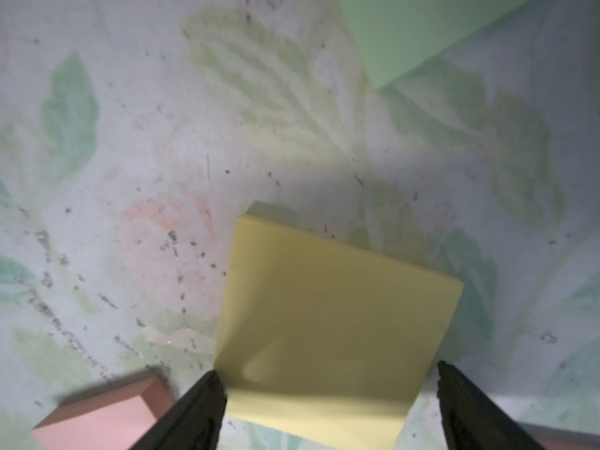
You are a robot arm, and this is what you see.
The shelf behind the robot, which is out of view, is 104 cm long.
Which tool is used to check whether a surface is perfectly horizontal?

A spirit level

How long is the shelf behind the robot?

The shelf behind the robot is 104 cm long.

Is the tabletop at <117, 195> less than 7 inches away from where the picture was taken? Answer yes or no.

Yes

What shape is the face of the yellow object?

Roughly square

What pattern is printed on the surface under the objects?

Leaves and plants

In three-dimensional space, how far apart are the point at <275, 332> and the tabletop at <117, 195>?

Best guess: 2.7 inches.

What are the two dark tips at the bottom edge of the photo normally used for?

Gripping and picking things up

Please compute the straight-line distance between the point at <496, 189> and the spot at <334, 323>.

About 2.6 inches, straight-line.

